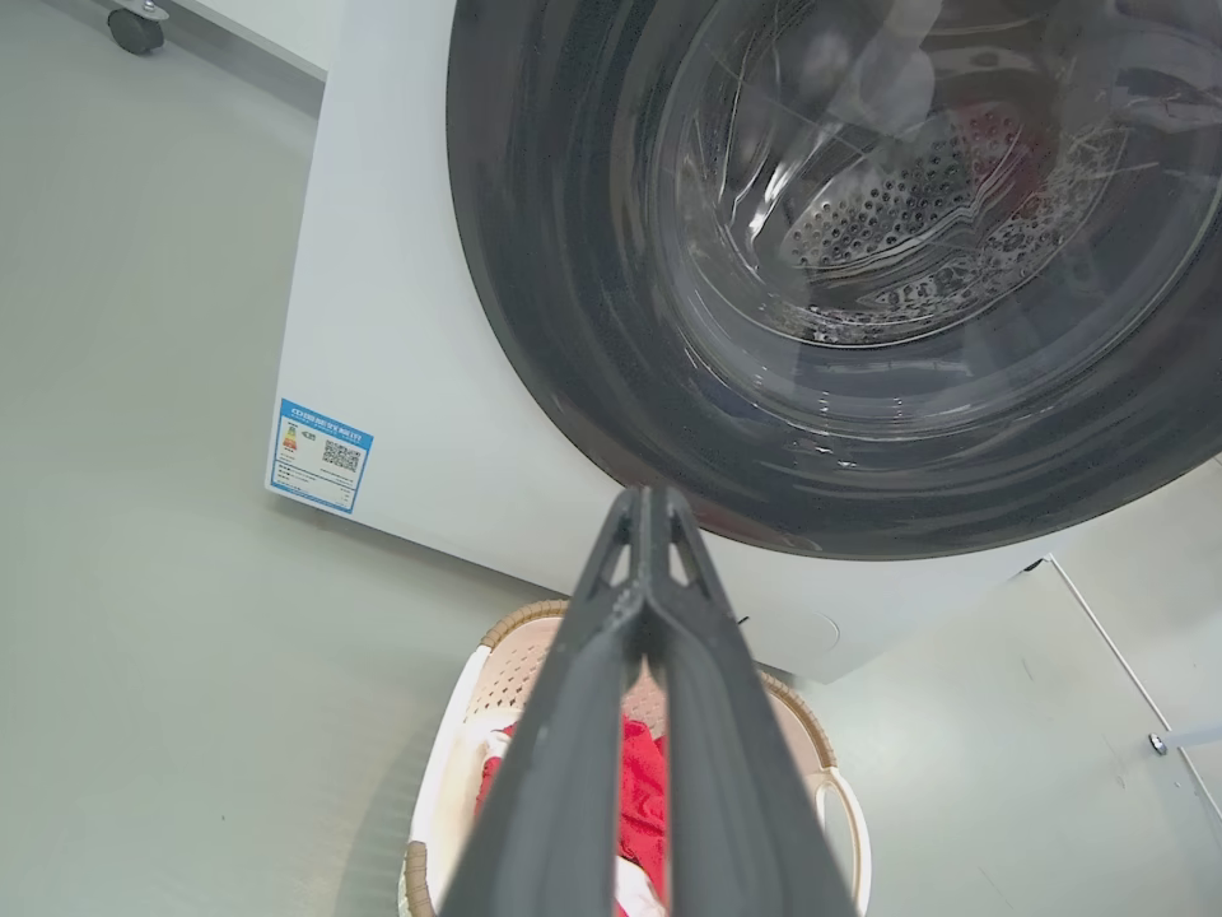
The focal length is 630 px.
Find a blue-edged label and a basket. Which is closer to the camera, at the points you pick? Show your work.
Blue-edged label: at (318, 454), depth ≈ 52.0 cm
Basket: at (500, 670), depth ≈ 45.5 cm
Depths: 45.5 < 52.0
Closer: basket
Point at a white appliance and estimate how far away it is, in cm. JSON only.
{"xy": [420, 447], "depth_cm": 49.9}
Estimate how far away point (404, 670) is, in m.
0.526
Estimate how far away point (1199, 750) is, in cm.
112.4
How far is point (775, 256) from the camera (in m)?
0.398
